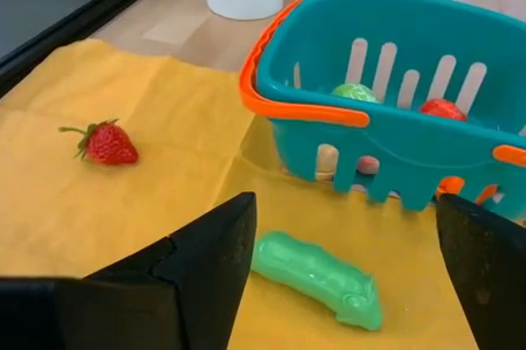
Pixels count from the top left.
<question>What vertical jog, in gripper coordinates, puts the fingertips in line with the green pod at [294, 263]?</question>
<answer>The TCP, moving up or down in the tool frame to center on the green pod at [294, 263], needs to go 3.2 inches down.</answer>
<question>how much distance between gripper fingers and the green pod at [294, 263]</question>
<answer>I estimate 4.6 inches.</answer>
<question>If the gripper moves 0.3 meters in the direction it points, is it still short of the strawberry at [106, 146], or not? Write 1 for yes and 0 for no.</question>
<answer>0</answer>
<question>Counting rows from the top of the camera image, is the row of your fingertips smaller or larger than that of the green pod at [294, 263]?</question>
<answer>The row number is smaller for the fingertips.</answer>
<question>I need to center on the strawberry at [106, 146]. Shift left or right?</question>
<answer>Left.</answer>
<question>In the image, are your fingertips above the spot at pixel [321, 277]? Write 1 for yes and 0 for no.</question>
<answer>1.</answer>
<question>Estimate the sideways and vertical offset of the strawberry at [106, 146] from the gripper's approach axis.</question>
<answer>The gripper should go 6.2 inches left and 1.4 inches down.</answer>
